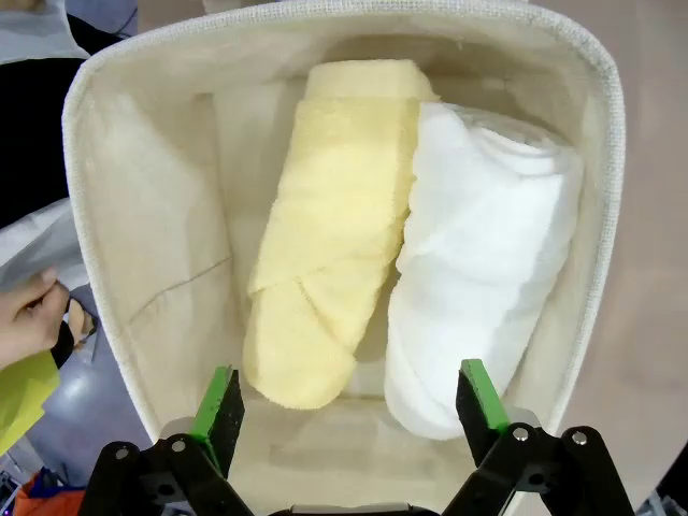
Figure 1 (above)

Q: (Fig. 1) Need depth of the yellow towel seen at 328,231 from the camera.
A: 19.7 centimetres
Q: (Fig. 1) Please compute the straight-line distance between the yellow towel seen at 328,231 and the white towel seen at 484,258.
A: 7.8 centimetres
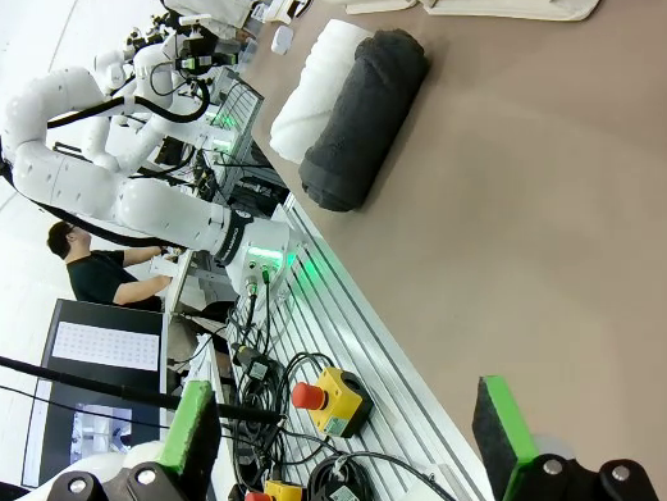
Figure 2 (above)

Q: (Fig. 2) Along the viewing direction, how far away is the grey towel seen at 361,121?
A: 47.4 centimetres
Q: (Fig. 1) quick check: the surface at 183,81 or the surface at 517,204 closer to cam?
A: the surface at 517,204
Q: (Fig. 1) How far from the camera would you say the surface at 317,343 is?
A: 22.0 centimetres
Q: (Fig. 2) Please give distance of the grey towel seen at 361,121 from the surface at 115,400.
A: 103.3 centimetres
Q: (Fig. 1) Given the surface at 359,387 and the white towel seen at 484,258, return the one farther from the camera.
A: the surface at 359,387
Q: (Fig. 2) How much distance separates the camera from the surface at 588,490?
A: 8.8 centimetres
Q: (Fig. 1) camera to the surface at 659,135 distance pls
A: 21.1 centimetres
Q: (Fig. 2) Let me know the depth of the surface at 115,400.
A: 110.8 centimetres
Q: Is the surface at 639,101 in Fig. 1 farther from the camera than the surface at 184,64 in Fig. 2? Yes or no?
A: no
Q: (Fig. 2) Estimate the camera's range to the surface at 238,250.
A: 103.1 centimetres
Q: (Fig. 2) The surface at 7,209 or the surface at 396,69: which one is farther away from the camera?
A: the surface at 7,209
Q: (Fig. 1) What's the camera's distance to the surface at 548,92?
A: 16.6 centimetres
